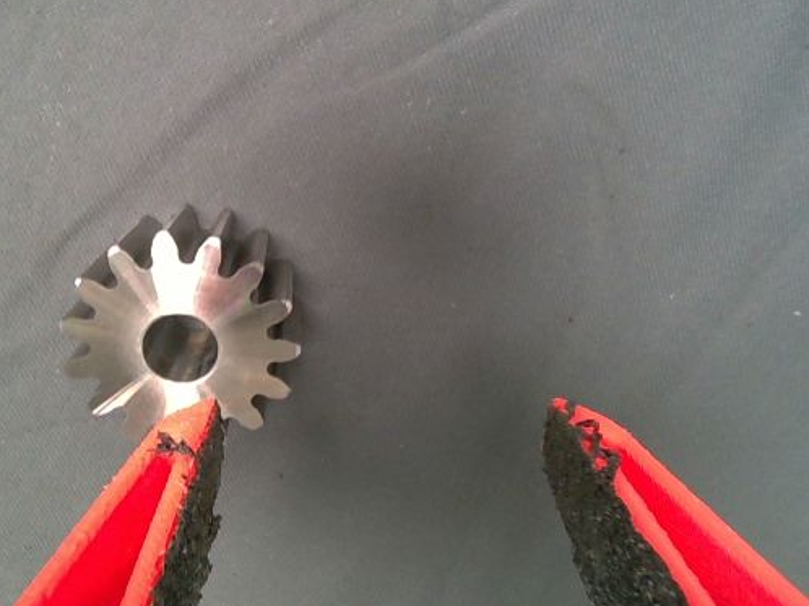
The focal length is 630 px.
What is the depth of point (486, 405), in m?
0.170
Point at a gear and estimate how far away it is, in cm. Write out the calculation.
Pixel: (176, 332)
Endpoints: (64, 331), (289, 312)
Span in the image = √((289 − 64)² + (331 − 312)²) = 226 px
True span ≈ 4.6 cm
Distance = focal length × true span ÷ span in the image = 630 × 4.6 ÷ 226 = 12.8 cm
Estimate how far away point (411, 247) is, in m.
0.156
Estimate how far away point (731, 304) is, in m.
0.164
